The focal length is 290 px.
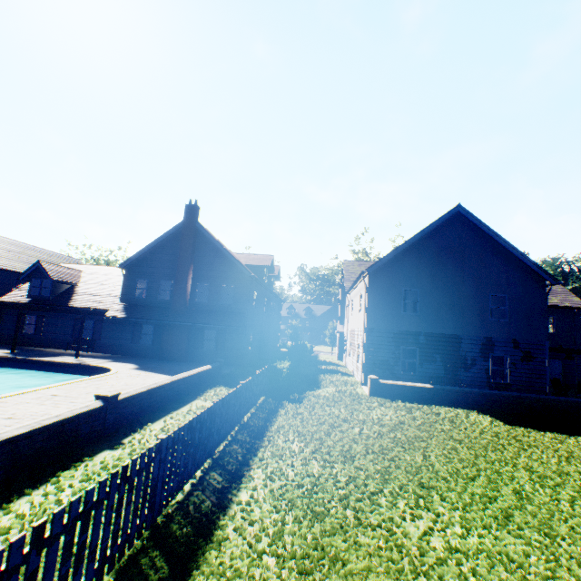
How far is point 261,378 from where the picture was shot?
12.4m

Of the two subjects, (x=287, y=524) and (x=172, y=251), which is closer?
(x=287, y=524)

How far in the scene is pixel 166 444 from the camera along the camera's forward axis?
15.3 feet

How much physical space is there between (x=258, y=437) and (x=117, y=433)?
12.3 feet

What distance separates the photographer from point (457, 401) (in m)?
14.3

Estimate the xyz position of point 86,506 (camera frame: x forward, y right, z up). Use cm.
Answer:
(306, -214, -227)

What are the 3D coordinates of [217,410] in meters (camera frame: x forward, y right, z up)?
(6.98, -1.76, -2.89)

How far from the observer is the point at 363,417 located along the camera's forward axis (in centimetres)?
1095

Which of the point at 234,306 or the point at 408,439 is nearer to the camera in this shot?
the point at 408,439

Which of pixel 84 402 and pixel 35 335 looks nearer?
pixel 84 402

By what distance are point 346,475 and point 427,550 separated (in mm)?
2254

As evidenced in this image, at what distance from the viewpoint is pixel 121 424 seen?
8281mm

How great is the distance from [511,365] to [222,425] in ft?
56.0

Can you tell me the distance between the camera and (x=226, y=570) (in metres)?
3.69

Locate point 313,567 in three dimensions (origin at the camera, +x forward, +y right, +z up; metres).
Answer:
(3.83, 0.31, -3.66)

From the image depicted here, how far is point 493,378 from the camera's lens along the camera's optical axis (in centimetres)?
1702

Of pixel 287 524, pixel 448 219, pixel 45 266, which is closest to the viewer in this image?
pixel 287 524

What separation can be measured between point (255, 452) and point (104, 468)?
3179mm

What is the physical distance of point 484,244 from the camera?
57.9 ft

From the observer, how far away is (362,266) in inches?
1270

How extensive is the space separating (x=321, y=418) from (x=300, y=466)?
366 cm

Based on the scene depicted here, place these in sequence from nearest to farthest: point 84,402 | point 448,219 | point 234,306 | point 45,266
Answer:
point 84,402, point 448,219, point 234,306, point 45,266

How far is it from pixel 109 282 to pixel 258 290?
44.4 feet
